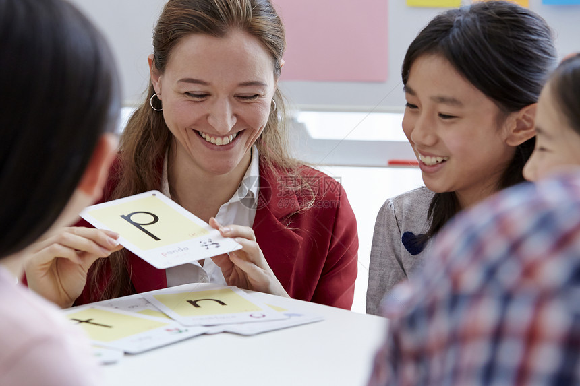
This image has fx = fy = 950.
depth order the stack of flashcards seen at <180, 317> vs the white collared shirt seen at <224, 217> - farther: The white collared shirt
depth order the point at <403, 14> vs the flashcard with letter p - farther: The point at <403, 14>
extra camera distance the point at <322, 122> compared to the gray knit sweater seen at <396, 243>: 0.37 m
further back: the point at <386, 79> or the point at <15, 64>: The point at <386, 79>
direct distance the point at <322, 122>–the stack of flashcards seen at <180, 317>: 0.67 m
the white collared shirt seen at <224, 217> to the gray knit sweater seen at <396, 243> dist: 0.23 m
